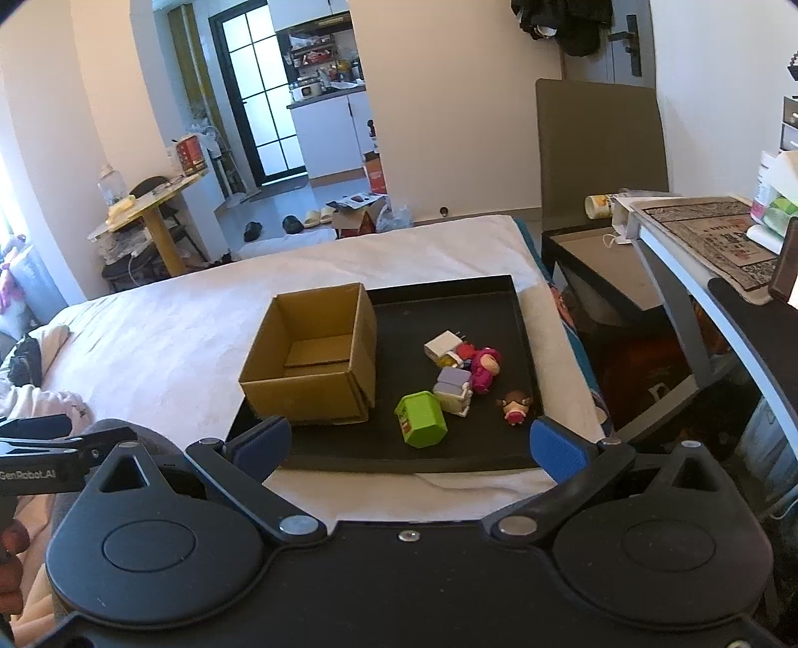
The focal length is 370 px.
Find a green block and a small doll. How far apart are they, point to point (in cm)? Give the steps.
Green block: at (422, 419), depth ~ 40.9 cm
Small doll: at (515, 406), depth ~ 42.4 cm
Gap in the image plane ~ 11.2 cm
Depth gap = 42.4 - 40.9 = 1.5 cm
Total distance = sqrt(gap in the image plane**2 + depth gap**2) = sqrt(11.2**2 + 1.5**2) = 11.3 cm
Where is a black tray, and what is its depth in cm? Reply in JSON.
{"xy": [499, 289], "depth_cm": 62.9}
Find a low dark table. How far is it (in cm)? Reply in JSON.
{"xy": [609, 259], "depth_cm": 68.7}
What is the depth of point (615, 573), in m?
0.041
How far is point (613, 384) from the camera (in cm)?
69.4
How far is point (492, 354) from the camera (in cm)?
48.7
